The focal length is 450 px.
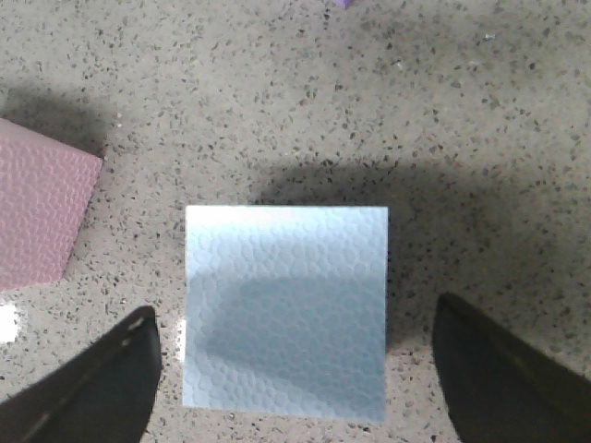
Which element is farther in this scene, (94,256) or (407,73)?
(94,256)

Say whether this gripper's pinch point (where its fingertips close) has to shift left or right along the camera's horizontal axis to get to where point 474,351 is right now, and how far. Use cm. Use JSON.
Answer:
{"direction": "right", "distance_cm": 3.4}

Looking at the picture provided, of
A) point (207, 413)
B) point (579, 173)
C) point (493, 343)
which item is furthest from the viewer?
point (207, 413)

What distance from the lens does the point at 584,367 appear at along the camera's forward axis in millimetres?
173

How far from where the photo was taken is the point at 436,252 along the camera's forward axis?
183 millimetres

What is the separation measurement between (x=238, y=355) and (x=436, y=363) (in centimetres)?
5.5

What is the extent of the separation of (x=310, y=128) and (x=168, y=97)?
2.60 inches

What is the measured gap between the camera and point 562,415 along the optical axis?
2.58 inches

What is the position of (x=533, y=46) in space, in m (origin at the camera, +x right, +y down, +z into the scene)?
(0.094, -0.064, 0.179)

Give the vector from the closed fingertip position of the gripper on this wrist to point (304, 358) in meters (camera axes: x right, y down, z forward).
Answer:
(0.000, 0.010, 0.012)

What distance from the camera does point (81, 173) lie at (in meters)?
0.196

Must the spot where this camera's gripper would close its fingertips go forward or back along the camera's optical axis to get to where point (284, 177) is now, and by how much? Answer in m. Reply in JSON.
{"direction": "forward", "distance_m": 0.077}

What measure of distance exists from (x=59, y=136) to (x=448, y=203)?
0.575 feet

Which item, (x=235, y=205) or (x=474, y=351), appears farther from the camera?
(x=235, y=205)

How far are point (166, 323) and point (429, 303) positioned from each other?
11.3cm

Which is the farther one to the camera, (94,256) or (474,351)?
(94,256)

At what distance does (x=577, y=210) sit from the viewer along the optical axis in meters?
0.175

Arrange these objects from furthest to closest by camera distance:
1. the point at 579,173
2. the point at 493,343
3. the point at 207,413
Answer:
the point at 207,413 → the point at 579,173 → the point at 493,343

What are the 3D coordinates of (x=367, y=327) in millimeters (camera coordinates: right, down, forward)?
(20, 32, 125)

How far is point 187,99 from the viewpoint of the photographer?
202 mm

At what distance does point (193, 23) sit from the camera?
203 mm

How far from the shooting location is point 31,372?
212mm

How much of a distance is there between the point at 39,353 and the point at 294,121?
0.518 feet

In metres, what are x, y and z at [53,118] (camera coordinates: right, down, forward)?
(-0.111, -0.043, 0.212)

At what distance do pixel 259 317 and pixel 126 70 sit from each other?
13.8cm

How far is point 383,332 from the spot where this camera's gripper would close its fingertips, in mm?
23

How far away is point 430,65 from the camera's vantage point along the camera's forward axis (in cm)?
18.5
